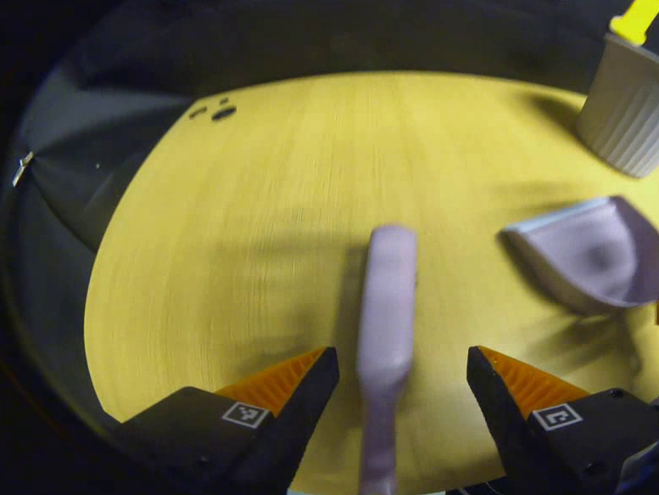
Seen from the camera, of point (460, 205) and point (316, 343) the further one is point (460, 205).
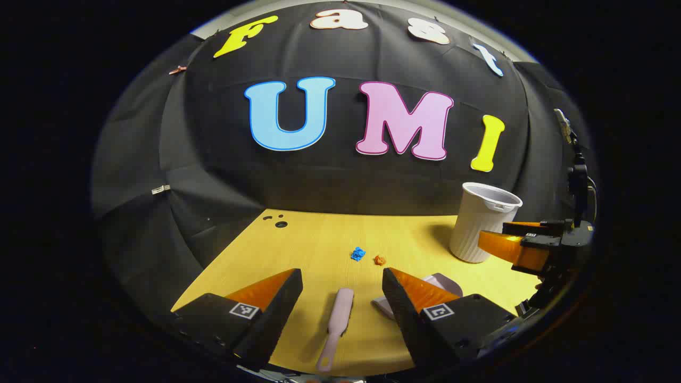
Seen from the camera, of point (341, 84) and point (330, 219) the further one is point (330, 219).
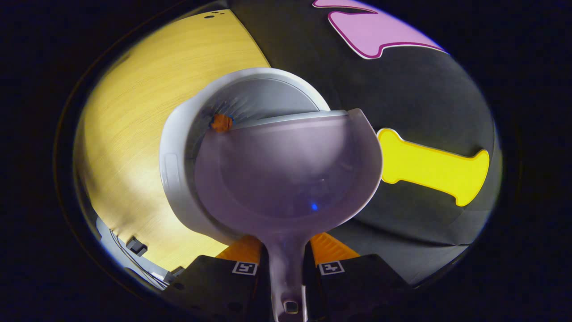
Seen from the camera, of point (396, 228) and the pan at pixel (286, 174) the further one is point (396, 228).
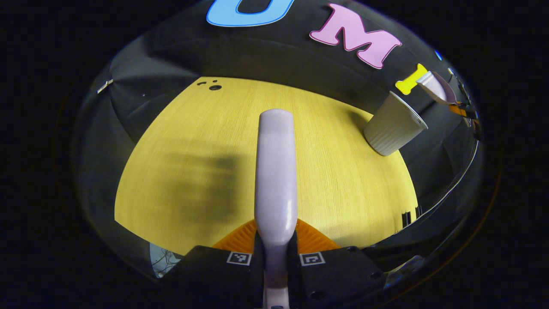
Seen from the camera, of the pale lilac small broom at pixel (276, 171) and the yellow desktop at pixel (334, 180) the further one is the yellow desktop.
